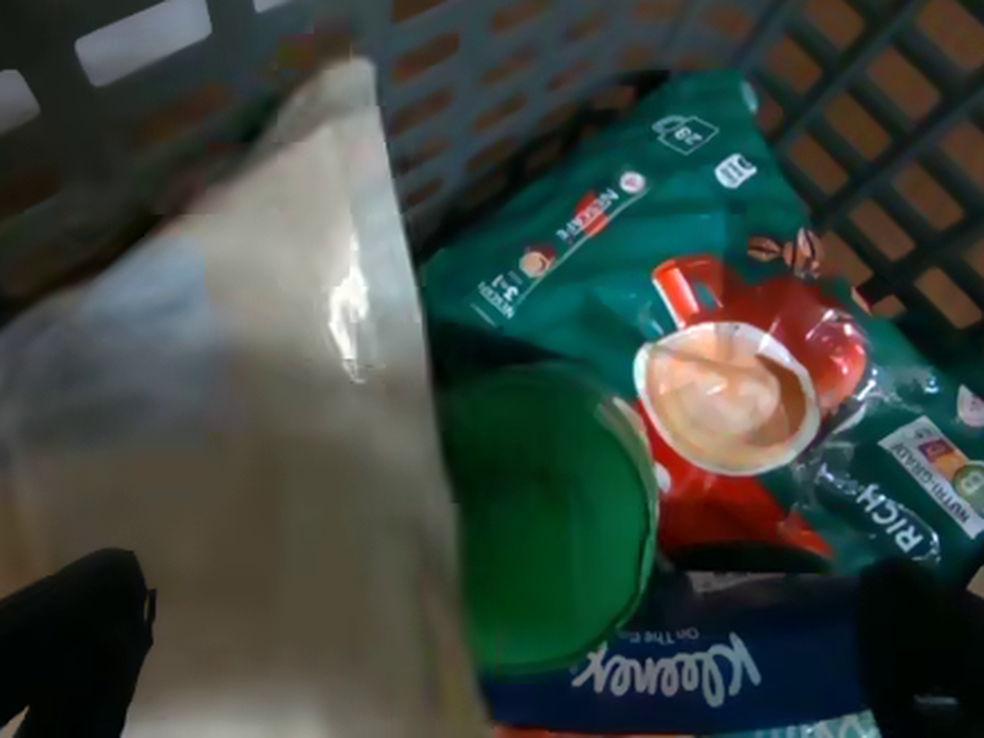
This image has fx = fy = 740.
If the gripper must move toward the mint green packet at (637, 271), should it shift left or right in this view? right
Laying a cloth over one half of the frame, right or left, which half leaves the part of the basket at (14, 64) covered? left
